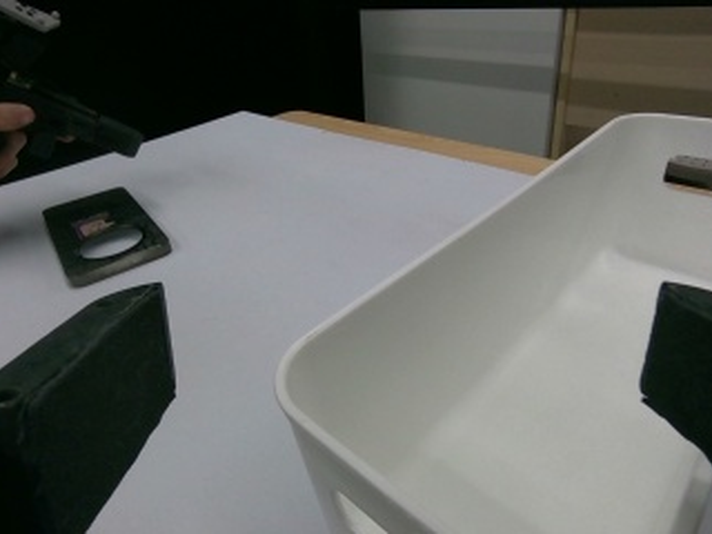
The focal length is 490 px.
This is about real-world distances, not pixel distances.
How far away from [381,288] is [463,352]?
7.8 cm

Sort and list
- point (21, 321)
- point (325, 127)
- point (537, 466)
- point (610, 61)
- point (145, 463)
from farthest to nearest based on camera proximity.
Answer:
point (610, 61), point (325, 127), point (21, 321), point (145, 463), point (537, 466)

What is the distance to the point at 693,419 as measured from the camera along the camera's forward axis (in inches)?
3.23

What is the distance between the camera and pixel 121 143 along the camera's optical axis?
0.451m

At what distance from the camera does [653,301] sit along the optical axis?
28.3cm

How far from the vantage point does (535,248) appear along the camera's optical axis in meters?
0.241

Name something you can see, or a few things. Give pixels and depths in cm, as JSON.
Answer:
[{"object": "plate", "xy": [107, 234], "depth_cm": 41.5}]

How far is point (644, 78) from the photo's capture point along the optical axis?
1.282 meters

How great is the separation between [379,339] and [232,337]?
0.506 feet

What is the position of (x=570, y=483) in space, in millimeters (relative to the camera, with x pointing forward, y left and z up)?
(193, -86, -87)

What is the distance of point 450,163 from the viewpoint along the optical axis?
49.6 cm

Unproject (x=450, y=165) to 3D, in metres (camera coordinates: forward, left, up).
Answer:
(0.492, -0.096, 0.103)

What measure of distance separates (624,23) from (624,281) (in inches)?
50.51

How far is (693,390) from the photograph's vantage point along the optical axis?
0.268 ft

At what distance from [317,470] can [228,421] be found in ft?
0.389

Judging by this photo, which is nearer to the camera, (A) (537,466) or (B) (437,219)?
(A) (537,466)

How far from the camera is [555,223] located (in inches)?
9.86

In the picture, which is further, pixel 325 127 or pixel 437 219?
pixel 325 127
